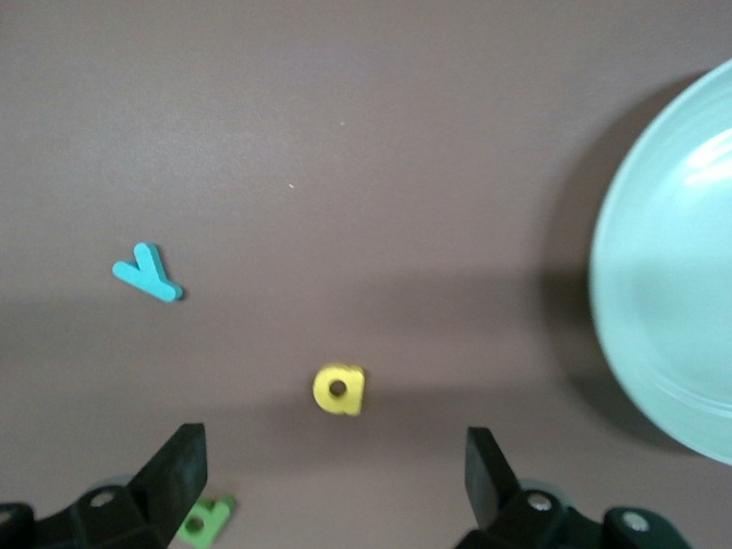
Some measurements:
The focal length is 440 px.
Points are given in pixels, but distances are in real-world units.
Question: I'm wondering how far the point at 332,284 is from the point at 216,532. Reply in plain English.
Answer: Best guess: 15.2 centimeters.

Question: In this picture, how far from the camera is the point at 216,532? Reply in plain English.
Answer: It's roughly 24.1 centimeters from the lens.

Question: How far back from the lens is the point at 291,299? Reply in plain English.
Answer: 23.1 centimeters or so.

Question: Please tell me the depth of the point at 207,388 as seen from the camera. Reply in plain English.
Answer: 23.9 centimeters, roughly.

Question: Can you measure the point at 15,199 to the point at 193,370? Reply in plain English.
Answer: That's roughly 12.8 centimeters.

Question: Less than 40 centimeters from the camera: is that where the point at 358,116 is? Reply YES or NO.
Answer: YES

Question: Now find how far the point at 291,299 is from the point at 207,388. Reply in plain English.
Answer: About 6.8 centimeters.

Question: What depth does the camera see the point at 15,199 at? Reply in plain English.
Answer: The point at 15,199 sits about 22.8 centimeters away.

